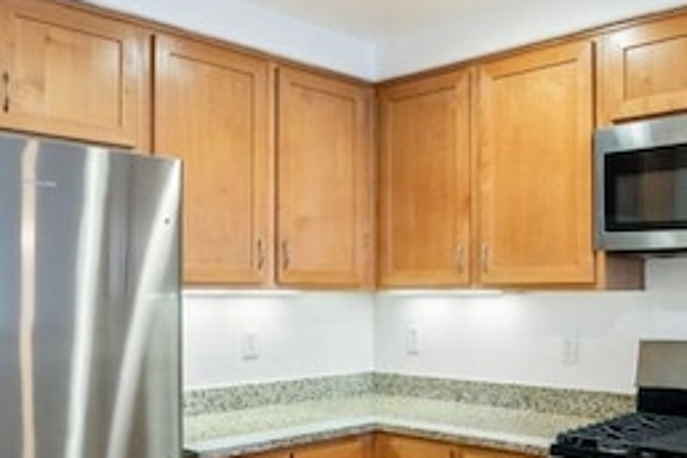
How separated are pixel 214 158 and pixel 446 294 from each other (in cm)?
115

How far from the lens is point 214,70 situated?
3115 millimetres

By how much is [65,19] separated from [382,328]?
185cm

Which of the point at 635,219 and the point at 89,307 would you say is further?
the point at 635,219

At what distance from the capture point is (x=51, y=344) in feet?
6.95

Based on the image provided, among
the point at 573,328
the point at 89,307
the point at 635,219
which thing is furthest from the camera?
the point at 573,328

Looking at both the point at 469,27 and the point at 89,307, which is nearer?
the point at 89,307

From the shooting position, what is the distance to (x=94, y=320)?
7.22 feet

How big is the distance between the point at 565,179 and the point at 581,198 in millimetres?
92

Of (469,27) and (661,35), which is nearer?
(661,35)

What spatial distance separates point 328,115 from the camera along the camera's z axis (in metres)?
3.49

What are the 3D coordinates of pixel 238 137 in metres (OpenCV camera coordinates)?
(-0.36, -0.32, 3.15)

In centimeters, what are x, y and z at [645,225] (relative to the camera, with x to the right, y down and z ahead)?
(96, -1, 264)

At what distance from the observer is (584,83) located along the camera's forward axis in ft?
9.45

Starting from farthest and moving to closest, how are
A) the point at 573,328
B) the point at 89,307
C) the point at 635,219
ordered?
the point at 573,328
the point at 635,219
the point at 89,307

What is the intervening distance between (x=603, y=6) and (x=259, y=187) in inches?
53.0

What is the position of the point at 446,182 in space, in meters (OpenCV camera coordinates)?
(0.41, -0.17, 3.32)

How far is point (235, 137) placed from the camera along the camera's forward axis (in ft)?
10.3

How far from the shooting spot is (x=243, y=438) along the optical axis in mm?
2690

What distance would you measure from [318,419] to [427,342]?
0.78m

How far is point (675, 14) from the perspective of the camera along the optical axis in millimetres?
2663

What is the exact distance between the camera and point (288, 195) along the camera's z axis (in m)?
3.30

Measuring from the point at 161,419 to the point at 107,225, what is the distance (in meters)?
0.54
